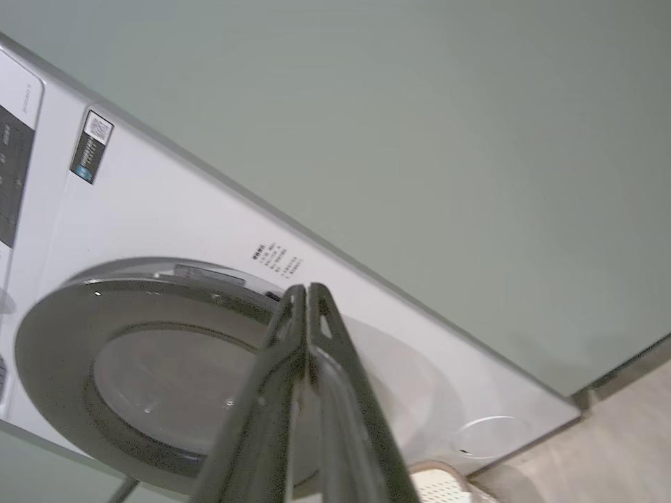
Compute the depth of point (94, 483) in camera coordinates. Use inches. 23.8 in.
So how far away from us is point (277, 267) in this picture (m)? 0.356 m.
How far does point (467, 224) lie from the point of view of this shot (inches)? 13.3 in.
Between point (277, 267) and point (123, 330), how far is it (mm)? 216 mm.
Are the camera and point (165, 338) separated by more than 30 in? No.
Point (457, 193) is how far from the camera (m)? 0.322 m.
